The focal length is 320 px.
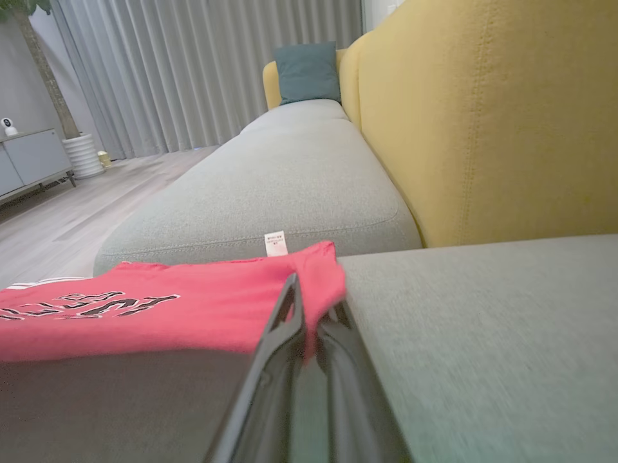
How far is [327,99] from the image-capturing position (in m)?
2.465

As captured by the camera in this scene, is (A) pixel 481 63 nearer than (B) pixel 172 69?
Yes

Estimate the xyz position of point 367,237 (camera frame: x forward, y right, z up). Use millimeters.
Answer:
(475, 88, -10)

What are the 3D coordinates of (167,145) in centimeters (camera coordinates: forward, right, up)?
(368.1, -161.7, 98.2)

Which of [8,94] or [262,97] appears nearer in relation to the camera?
[8,94]

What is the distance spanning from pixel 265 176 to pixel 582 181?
0.500 metres

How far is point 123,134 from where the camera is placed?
3639 mm

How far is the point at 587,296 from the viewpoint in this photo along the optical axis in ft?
0.698

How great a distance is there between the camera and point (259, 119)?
193.8 centimetres

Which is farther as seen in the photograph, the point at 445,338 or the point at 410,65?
the point at 410,65

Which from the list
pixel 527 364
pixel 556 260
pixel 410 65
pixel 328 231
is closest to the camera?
pixel 527 364

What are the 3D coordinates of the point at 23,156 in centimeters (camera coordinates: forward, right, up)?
(230.1, -209.3, 55.3)

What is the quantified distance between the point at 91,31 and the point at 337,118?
3259 mm

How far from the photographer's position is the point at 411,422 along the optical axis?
144mm

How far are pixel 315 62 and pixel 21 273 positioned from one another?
2237 mm

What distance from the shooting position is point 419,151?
514mm

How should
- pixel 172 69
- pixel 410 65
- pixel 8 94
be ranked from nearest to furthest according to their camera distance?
pixel 410 65 → pixel 8 94 → pixel 172 69

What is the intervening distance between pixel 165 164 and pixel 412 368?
127.97 inches

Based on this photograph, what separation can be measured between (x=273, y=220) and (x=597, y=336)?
403 mm

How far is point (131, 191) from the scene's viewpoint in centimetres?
226.9

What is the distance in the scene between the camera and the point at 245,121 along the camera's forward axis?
11.622ft

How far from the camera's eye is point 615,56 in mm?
316

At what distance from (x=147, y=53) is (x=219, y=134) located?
3.349ft
